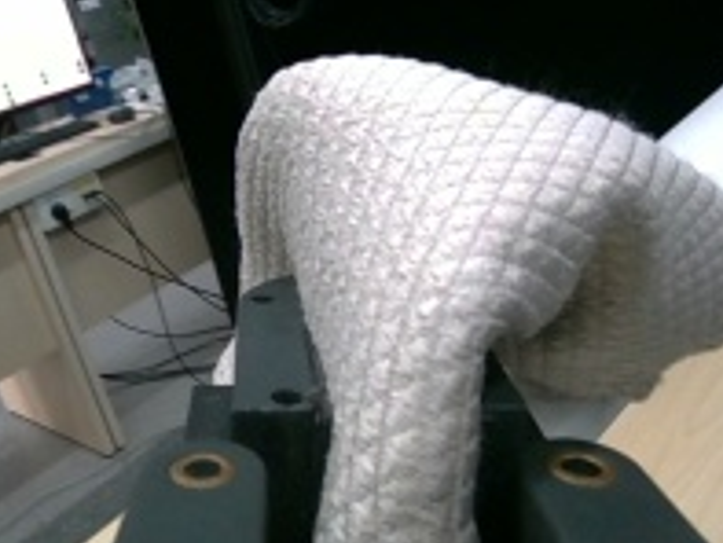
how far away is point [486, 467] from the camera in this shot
Close to 8.0 centimeters.
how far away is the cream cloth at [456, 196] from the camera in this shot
Close to 8.0 centimeters.
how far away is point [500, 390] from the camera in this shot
Close to 8.5 centimeters.
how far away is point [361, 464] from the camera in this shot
Close to 7.4 centimeters.
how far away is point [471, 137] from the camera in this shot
Close to 8.2 centimeters.
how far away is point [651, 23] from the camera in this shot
Close to 124.5 centimeters.
